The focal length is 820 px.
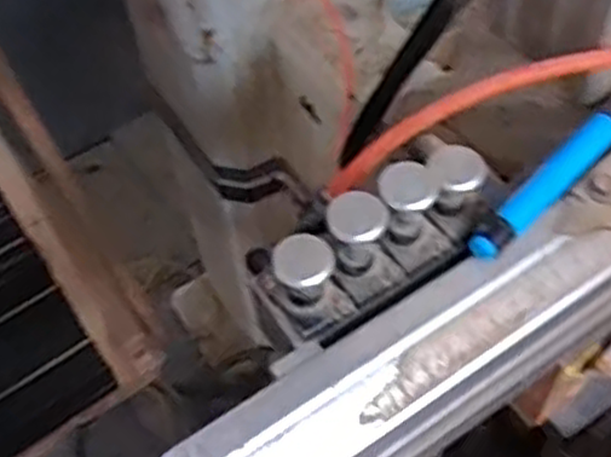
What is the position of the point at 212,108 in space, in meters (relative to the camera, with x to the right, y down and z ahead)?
(-0.114, -0.148, 1.028)

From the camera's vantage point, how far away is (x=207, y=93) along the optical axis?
99.7 cm

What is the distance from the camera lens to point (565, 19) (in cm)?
30.2

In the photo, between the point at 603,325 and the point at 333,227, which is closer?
the point at 333,227

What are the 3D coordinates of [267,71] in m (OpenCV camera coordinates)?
(-0.043, -0.184, 0.976)

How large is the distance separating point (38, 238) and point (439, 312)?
17.12 inches

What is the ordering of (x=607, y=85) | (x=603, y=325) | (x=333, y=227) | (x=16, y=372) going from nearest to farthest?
(x=333, y=227) < (x=607, y=85) < (x=603, y=325) < (x=16, y=372)

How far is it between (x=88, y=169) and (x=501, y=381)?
1.89 m

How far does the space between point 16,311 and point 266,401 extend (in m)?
0.49

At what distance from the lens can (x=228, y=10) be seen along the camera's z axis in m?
0.85

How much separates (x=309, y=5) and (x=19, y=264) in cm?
41.1

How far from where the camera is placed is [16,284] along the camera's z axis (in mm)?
659

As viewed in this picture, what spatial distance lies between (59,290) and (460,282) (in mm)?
494

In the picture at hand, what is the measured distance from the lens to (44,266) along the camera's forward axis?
2.159 feet

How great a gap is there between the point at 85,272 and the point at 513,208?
490mm

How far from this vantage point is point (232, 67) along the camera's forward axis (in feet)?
3.11

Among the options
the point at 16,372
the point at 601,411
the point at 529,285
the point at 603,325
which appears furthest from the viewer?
the point at 16,372

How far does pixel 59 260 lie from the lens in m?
0.67

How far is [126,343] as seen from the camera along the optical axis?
0.82 m

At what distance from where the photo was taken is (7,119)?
542 millimetres

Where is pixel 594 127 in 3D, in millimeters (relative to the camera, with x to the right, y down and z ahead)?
(106, -37, 295)

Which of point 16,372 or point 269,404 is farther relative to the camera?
point 16,372

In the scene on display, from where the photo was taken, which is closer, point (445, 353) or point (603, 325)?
point (445, 353)
